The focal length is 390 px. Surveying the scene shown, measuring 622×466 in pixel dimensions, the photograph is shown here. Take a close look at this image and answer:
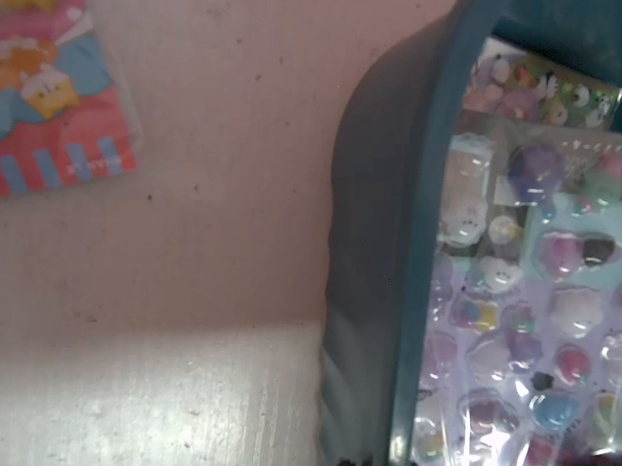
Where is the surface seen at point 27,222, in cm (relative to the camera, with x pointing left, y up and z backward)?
(6.2, 0.2, -9.9)

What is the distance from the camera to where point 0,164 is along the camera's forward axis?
96 mm

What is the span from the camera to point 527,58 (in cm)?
12.1

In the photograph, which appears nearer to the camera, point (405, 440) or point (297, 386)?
point (405, 440)

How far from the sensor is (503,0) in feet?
0.212

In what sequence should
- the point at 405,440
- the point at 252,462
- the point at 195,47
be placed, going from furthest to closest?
the point at 252,462
the point at 195,47
the point at 405,440

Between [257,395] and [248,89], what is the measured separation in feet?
0.279

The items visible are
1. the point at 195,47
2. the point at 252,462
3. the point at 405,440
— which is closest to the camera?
the point at 405,440

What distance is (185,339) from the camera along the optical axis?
0.379ft

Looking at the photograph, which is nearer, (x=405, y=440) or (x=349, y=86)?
(x=405, y=440)

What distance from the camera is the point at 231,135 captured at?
0.362 ft

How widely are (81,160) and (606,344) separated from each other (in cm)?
16.0

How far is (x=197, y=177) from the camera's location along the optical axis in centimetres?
10.9

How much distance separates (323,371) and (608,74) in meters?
0.143

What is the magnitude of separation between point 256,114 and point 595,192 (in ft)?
0.341

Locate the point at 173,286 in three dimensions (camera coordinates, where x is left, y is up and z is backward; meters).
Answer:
(0.036, -0.014, -0.112)

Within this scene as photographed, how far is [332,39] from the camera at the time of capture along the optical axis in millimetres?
115

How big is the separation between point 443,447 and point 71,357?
112 millimetres

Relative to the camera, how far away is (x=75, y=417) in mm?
109

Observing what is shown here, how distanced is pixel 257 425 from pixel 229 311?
3.8 centimetres

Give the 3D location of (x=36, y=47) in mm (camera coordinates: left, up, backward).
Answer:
(56, 36, -95)

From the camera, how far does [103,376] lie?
110 millimetres

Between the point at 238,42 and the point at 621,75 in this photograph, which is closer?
the point at 238,42
